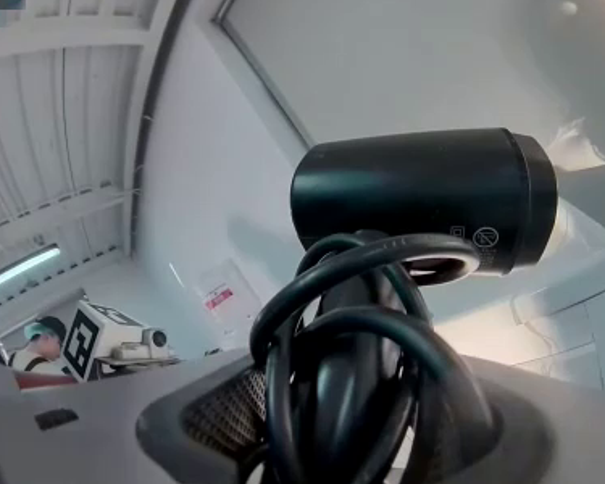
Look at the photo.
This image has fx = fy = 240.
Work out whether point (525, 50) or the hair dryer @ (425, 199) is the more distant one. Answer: I'd go with point (525, 50).
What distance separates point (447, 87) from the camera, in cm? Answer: It's about 66 cm away.
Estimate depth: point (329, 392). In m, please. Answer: 0.09 m, roughly.
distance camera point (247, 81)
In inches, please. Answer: Point (247, 81) sits about 43 in away.
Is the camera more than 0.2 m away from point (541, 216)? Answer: No
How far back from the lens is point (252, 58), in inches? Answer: Depth: 44 in.
